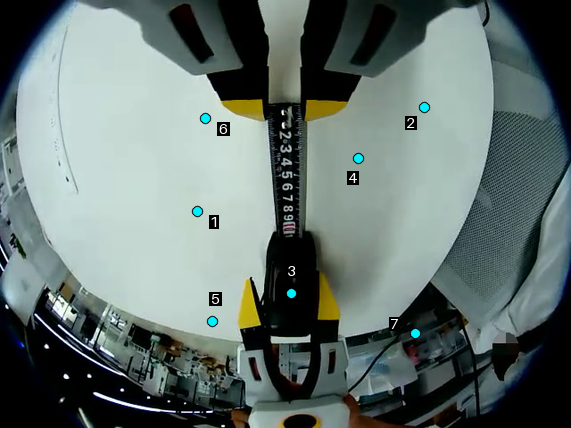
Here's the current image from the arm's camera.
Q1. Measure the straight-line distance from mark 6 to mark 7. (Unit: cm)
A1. Estimated: 121.7 centimetres.

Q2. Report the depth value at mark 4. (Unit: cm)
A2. About 14.2 centimetres from the camera.

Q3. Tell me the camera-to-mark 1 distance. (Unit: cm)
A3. Mark 1 sits about 17.3 centimetres away.

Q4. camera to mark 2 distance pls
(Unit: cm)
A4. Somewhere near 11.1 centimetres.

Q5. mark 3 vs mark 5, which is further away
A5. Mark 5 is the more distant one.

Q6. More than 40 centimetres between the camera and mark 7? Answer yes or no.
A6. yes

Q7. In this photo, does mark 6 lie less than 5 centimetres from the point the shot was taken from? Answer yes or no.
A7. no

